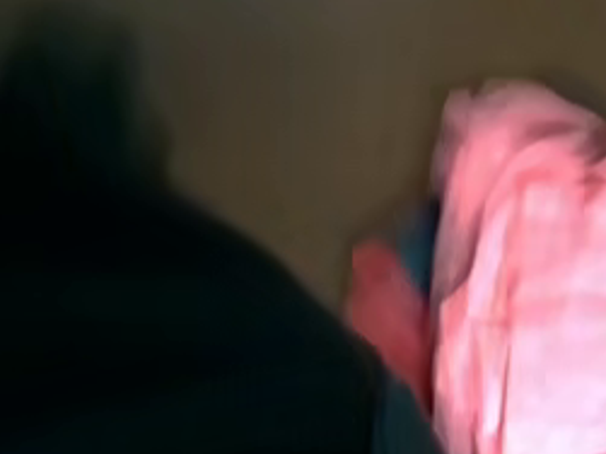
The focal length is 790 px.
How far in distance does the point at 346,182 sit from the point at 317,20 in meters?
0.106

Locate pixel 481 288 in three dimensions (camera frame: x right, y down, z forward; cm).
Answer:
(9.0, 3.0, 39.4)

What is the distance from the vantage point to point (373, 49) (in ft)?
1.559

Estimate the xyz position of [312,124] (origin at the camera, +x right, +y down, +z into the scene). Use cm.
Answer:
(0.6, -5.9, 44.3)

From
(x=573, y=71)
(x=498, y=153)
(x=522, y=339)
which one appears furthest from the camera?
(x=573, y=71)

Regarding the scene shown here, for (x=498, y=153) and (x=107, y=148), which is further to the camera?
(x=498, y=153)

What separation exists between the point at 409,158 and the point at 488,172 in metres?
0.049

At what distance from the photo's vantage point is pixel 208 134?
1.377 ft

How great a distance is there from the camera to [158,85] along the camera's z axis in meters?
0.419

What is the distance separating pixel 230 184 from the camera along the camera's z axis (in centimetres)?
41.4

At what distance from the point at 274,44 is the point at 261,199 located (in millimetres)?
98

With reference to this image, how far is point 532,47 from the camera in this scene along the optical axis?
52.1 cm

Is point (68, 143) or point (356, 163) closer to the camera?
point (68, 143)

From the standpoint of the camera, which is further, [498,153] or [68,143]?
[498,153]

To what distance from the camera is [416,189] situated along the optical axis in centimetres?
45.1

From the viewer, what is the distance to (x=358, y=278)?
0.418 metres

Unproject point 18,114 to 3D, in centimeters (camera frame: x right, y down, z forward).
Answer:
(-14.0, -5.6, 39.3)

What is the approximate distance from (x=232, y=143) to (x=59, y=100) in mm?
91

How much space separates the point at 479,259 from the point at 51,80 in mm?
236

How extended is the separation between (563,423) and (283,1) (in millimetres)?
282

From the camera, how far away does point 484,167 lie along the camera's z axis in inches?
17.07

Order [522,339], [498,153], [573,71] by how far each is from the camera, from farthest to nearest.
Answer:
[573,71], [498,153], [522,339]

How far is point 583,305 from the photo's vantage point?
399 mm
